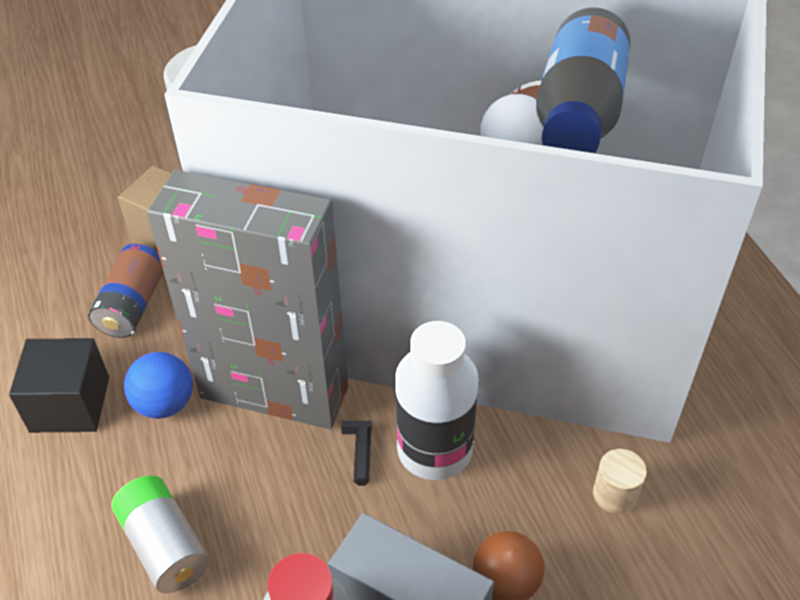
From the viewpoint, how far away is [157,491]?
0.574m

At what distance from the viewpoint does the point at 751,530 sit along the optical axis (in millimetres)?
586

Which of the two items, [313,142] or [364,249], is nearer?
[313,142]

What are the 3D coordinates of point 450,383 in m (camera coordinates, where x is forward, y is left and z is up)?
(0.549, -0.028, -0.047)

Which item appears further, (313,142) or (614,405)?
(614,405)

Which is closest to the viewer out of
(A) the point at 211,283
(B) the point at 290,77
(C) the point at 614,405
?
(A) the point at 211,283

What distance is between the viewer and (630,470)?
22.81 inches

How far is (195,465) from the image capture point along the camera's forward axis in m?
0.620

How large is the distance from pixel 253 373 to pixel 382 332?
8.4 centimetres

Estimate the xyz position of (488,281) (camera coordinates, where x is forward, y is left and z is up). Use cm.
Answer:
(55.6, -5.0, 1.0)

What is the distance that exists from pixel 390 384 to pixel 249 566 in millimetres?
152

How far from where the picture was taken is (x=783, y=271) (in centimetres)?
159.6

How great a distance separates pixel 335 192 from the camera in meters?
0.533

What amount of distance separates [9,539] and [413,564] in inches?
9.84

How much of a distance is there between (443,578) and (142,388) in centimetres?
22.7

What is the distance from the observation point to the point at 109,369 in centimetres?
67.0

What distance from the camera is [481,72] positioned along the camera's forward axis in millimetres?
689
